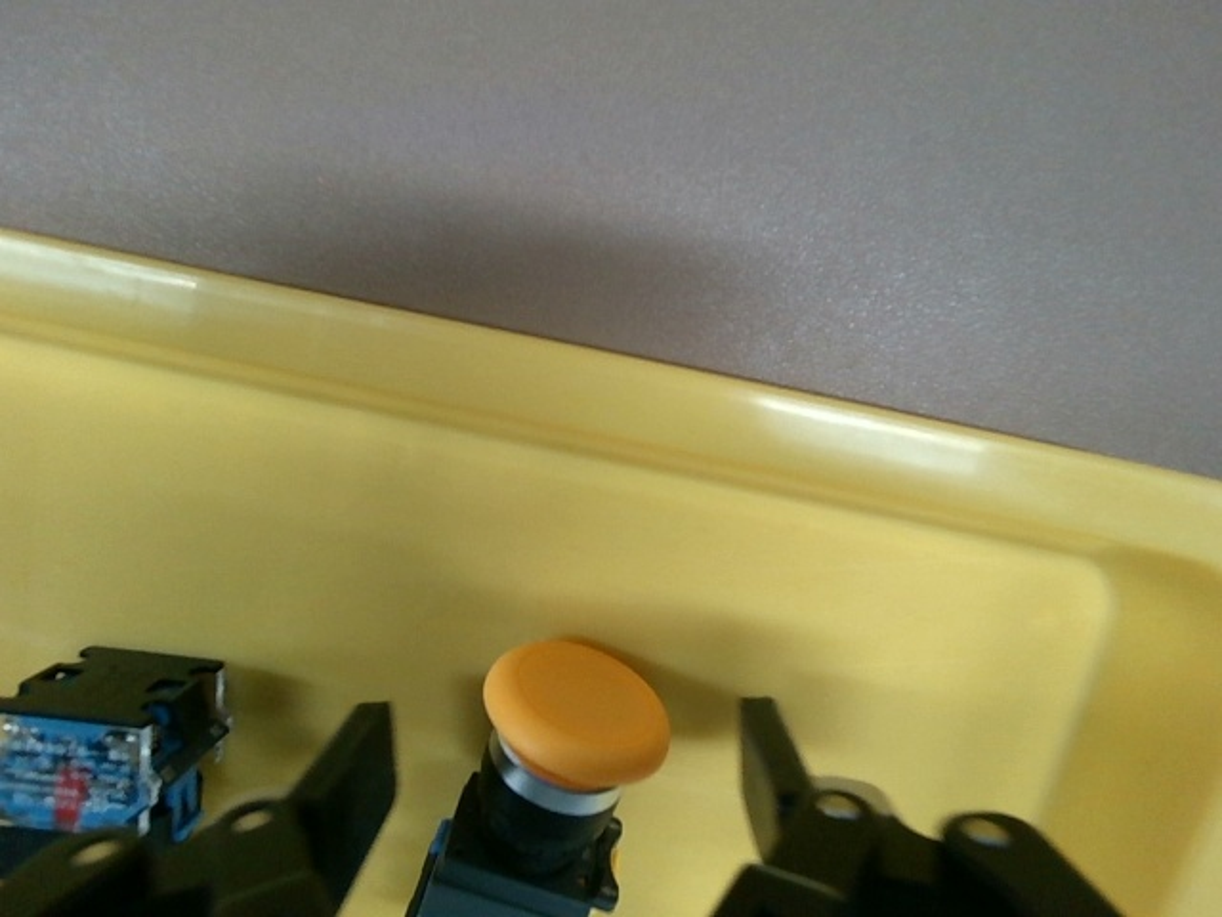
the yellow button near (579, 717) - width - 1.5 in
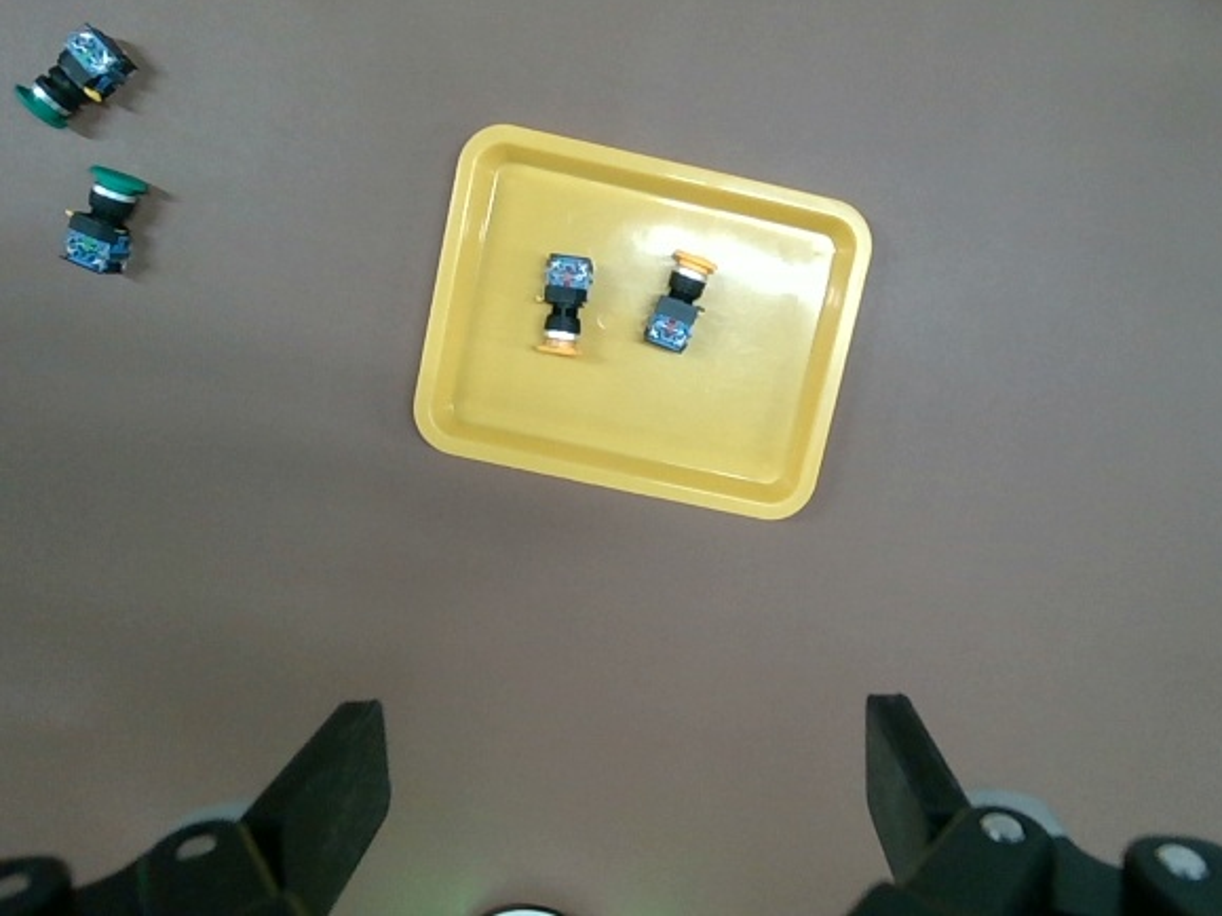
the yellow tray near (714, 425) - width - 13.1 in
